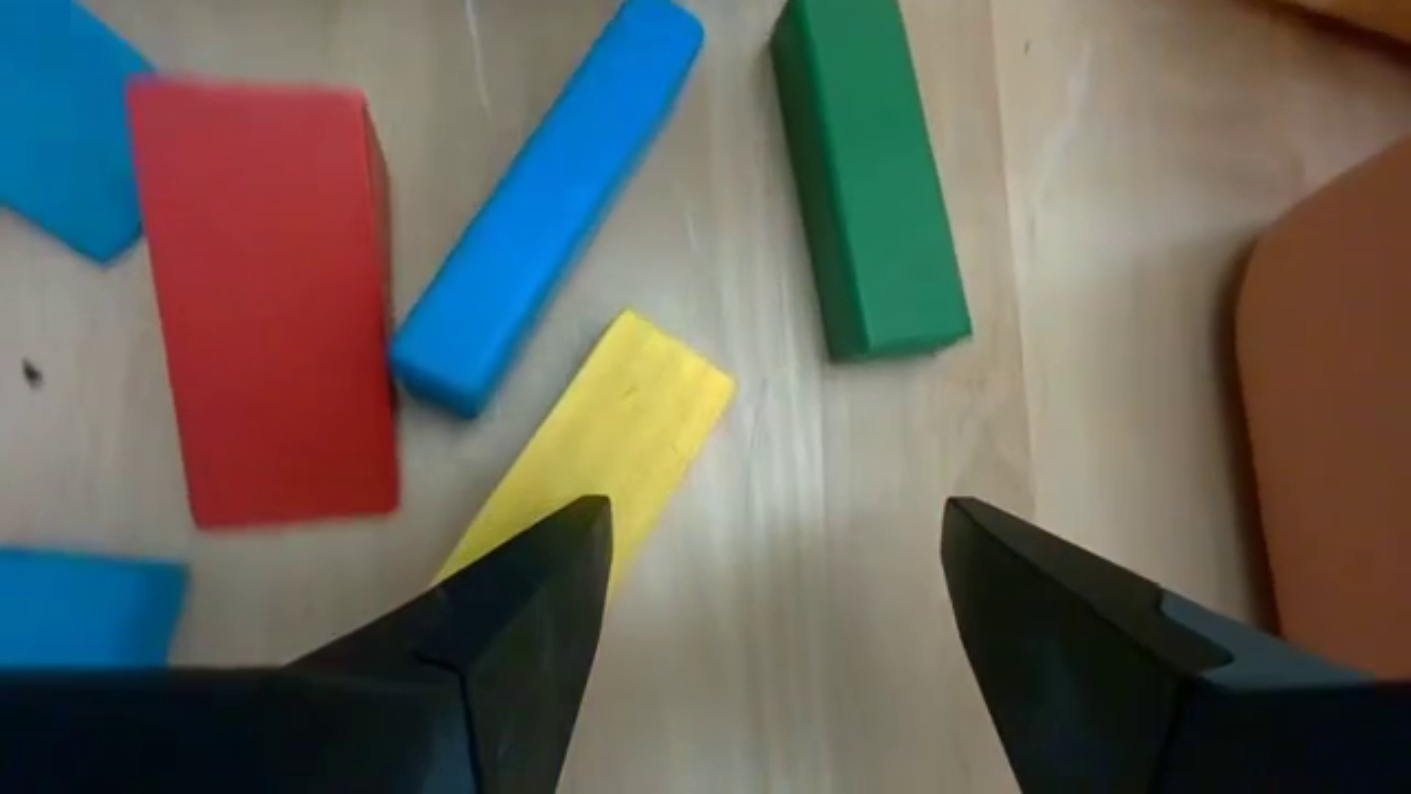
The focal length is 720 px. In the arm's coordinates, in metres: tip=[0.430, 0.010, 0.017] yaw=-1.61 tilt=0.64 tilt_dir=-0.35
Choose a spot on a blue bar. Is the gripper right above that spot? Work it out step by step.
Blue bar: at (552, 199)
Going straight down, the gripper lands at: (742, 527)
Gap right in the picture ~ -0.037 m
Gap up in the picture ~ 0.047 m
Picture right, in the arm's axes = (cos(yaw), sin(yaw)) = (cos(-1.61), sin(-1.61)) = (-0.039, -0.999)
Picture up, in the arm's axes = (-sin(yaw), cos(yaw)) = (0.999, -0.039)
Move = gap right * picture right + gap up * picture up = -0.037 * (-0.039, -0.999) + 0.047 * (0.999, -0.039) = (0.048, 0.035) m
New position = tip + move = (0.430, 0.010) + (0.048, 0.035) = (0.478, 0.045) m
Length of the move = sqrt(0.048**2 + 0.035**2) = 0.059 m
Lined up (within 0.02 m)? 0.059 >= 0.02, so no
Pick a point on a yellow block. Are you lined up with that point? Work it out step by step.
Yellow block: at (596, 431)
Going straight down, the gripper lands at: (742, 527)
Gap right in the picture ~ -0.028 m
Gap up in the picture ~ 0.013 m
Picture right, in the arm's axes = (cos(yaw), sin(yaw)) = (cos(-1.61), sin(-1.61)) = (-0.039, -0.999)
Picture up, in the arm's axes = (-sin(yaw), cos(yaw)) = (0.999, -0.039)
Move = gap right * picture right + gap up * picture up = -0.028 * (-0.039, -0.999) + 0.013 * (0.999, -0.039) = (0.014, 0.027) m
New position = tip + move = (0.430, 0.010) + (0.014, 0.027) = (0.444, 0.037) m
Length of the move = sqrt(0.014**2 + 0.027**2) = 0.030 m
Lined up (within 0.02 m)? 0.030 >= 0.02, so no
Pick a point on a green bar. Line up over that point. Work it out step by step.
Green bar: at (869, 179)
Going straight down, the gripper lands at: (742, 527)
Gap right in the picture ~ 0.021 m
Gap up in the picture ~ 0.064 m
Picture right, in the arm's axes = (cos(yaw), sin(yaw)) = (cos(-1.61), sin(-1.61)) = (-0.039, -0.999)
Picture up, in the arm's axes = (-sin(yaw), cos(yaw)) = (0.999, -0.039)
Move = gap right * picture right + gap up * picture up = 0.021 * (-0.039, -0.999) + 0.064 * (0.999, -0.039) = (0.063, -0.023) m
New position = tip + move = (0.430, 0.010) + (0.063, -0.023) = (0.493, -0.013) m
Length of the move = sqrt(0.063**2 + (-0.023)**2) = 0.067 m
Lined up before the move (within 0.02 m)? 0.067 >= 0.02, so no
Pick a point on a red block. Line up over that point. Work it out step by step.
Red block: at (263, 298)
Going straight down, the gripper lands at: (742, 527)
Gap right in the picture ~ -0.076 m
Gap up in the picture ~ 0.029 m
Picture right, in the arm's axes = (cos(yaw), sin(yaw)) = (cos(-1.61), sin(-1.61)) = (-0.039, -0.999)
Picture up, in the arm's axes = (-sin(yaw), cos(yaw)) = (0.999, -0.039)
Move = gap right * picture right + gap up * picture up = -0.076 * (-0.039, -0.999) + 0.029 * (0.999, -0.039) = (0.032, 0.075) m
New position = tip + move = (0.430, 0.010) + (0.032, 0.075) = (0.462, 0.085) m
Length of the move = sqrt(0.032**2 + 0.075**2) = 0.082 m
Lined up before the move (within 0.02 m)? 0.082 >= 0.02, so no
